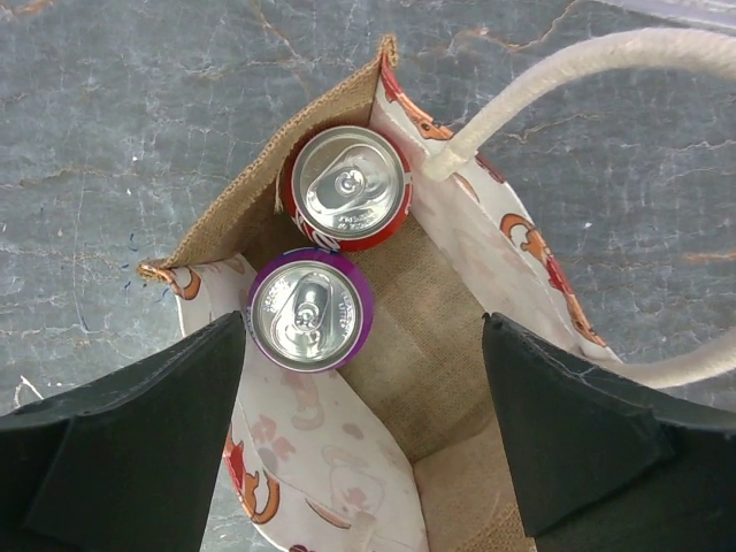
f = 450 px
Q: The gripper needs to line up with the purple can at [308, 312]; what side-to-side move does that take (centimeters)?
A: left: 2.6
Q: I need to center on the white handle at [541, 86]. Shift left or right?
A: right
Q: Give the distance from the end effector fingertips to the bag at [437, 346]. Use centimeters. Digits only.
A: 19.5
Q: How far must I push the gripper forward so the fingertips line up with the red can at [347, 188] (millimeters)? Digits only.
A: 85
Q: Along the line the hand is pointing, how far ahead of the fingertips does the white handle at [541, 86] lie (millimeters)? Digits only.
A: 50
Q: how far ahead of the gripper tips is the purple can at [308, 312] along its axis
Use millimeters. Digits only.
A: 41
